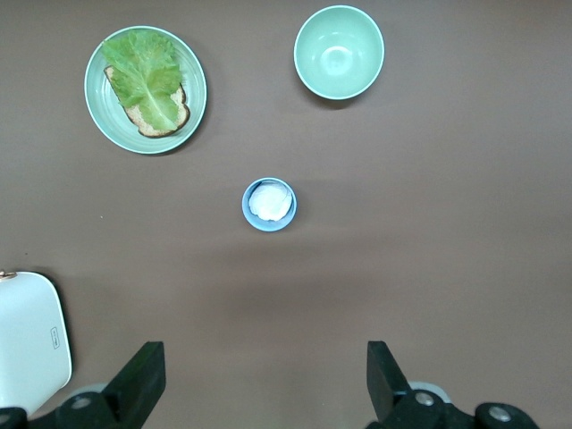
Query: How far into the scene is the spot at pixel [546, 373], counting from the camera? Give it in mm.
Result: 648 mm
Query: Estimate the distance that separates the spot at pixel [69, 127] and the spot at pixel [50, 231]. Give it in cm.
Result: 19.2 cm
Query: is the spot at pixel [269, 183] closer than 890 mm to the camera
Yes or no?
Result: yes
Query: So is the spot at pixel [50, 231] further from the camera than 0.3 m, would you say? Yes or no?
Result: yes
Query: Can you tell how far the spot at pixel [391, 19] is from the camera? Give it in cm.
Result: 55.7 cm
